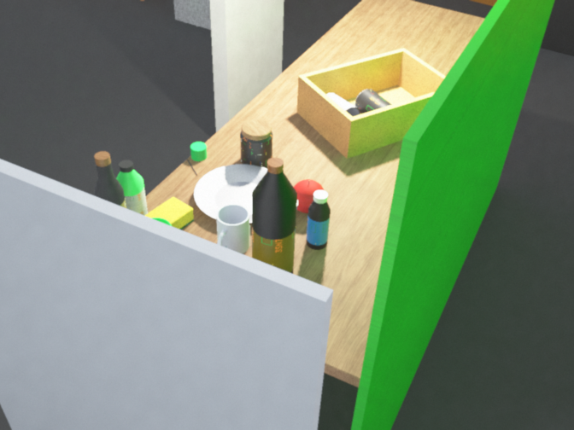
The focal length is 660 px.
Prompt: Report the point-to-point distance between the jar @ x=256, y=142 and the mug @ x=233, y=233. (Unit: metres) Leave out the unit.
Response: 0.32

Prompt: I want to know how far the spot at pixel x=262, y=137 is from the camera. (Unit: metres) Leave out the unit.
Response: 1.64

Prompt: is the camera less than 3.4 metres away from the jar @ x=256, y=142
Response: Yes.

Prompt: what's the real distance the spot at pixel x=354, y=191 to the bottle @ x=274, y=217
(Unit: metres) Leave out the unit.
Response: 0.45

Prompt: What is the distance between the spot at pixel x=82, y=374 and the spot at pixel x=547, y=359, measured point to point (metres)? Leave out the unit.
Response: 1.64

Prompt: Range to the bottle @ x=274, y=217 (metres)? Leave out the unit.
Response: 1.25

